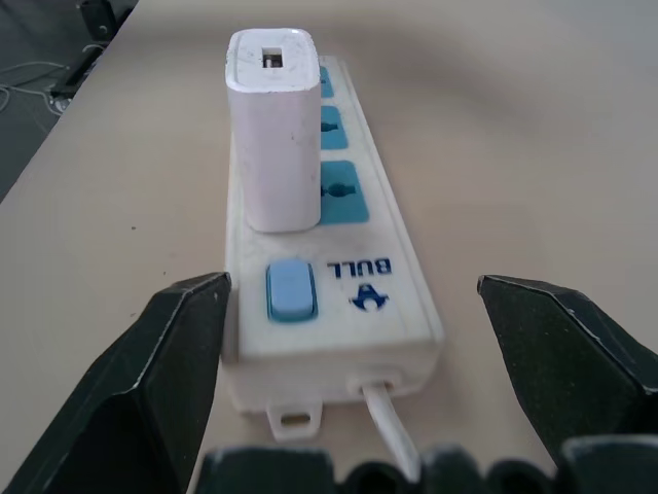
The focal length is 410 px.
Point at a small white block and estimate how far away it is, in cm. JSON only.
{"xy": [273, 129], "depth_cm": 10.0}
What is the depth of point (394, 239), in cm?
13.2
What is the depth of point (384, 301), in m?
0.11
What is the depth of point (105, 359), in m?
0.06
